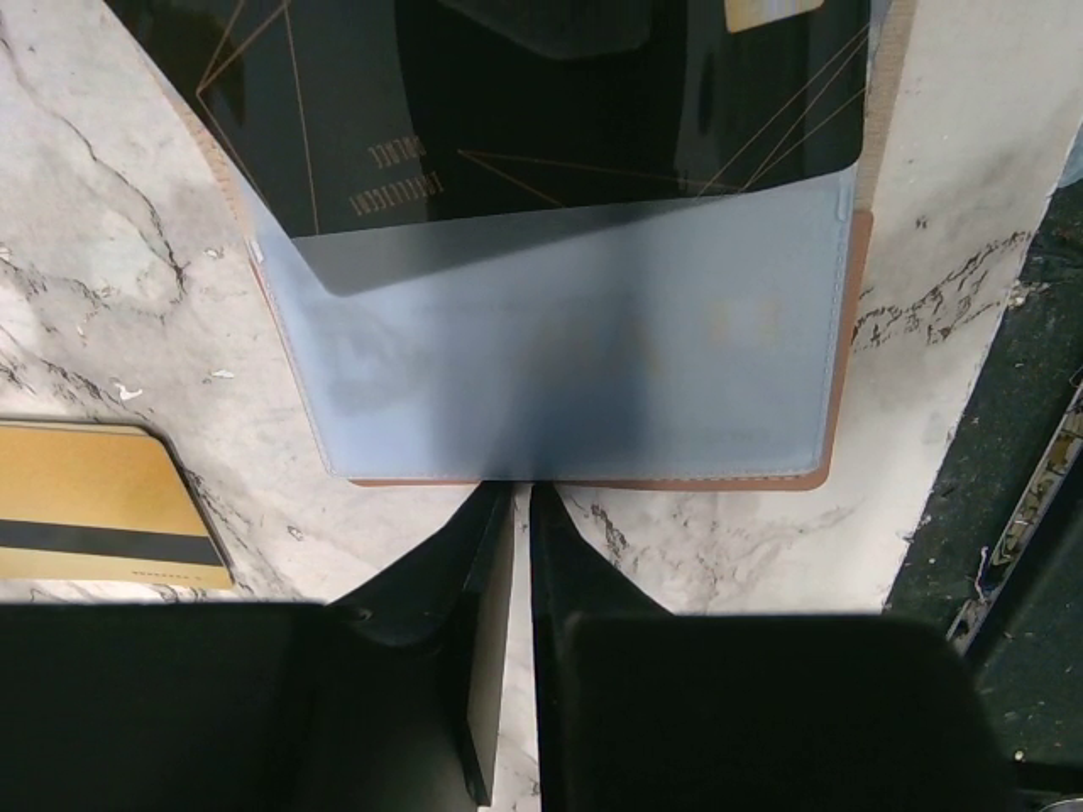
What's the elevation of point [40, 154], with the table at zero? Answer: It's 0.0 cm up.
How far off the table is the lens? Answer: It's 10.3 cm up.
